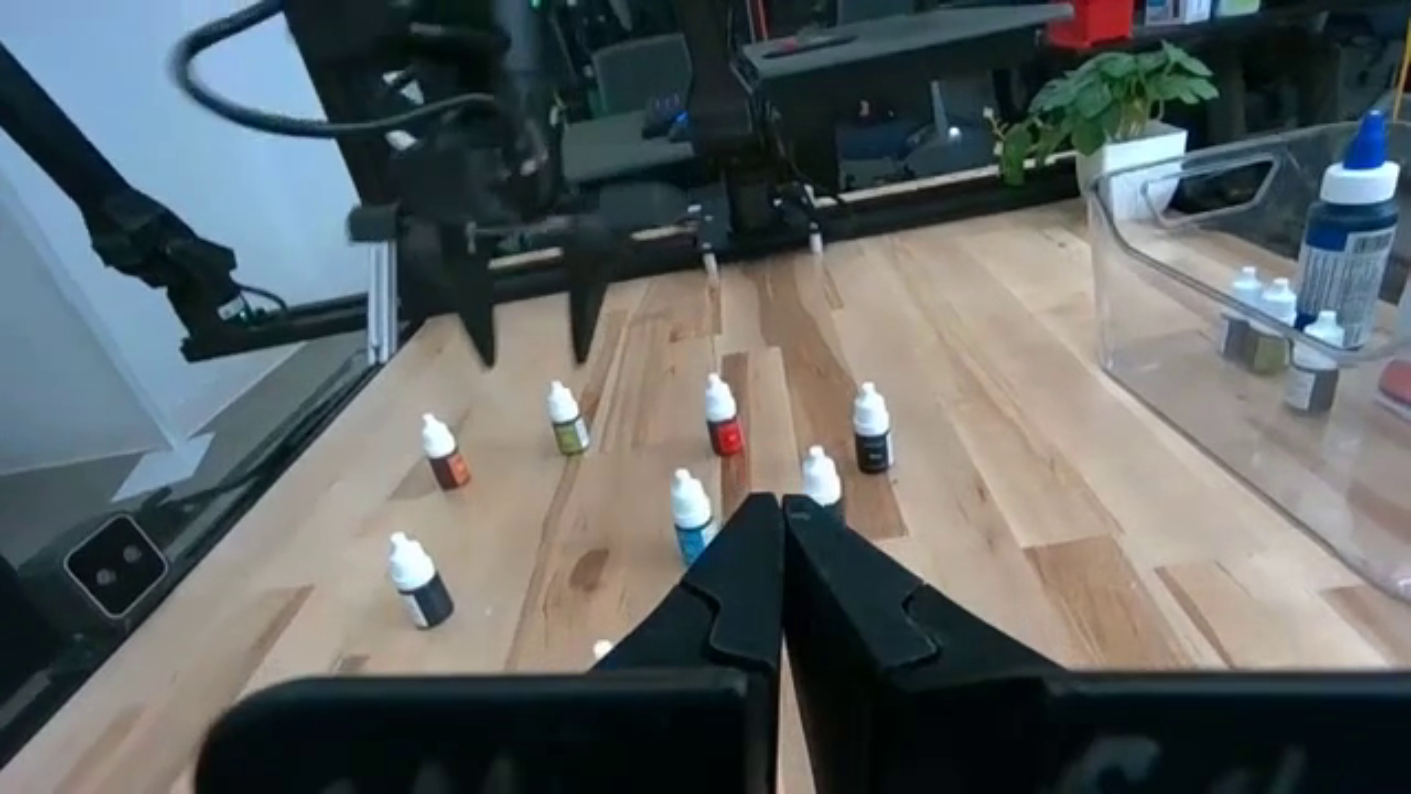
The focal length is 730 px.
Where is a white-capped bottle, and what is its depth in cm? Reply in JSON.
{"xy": [413, 574], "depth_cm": 32.7}
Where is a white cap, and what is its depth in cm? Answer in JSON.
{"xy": [821, 470], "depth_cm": 32.3}
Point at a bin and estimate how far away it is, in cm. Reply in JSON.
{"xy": [1326, 462], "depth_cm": 29.8}
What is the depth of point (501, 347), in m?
0.653
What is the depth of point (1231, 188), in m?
0.449
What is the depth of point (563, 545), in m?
0.377
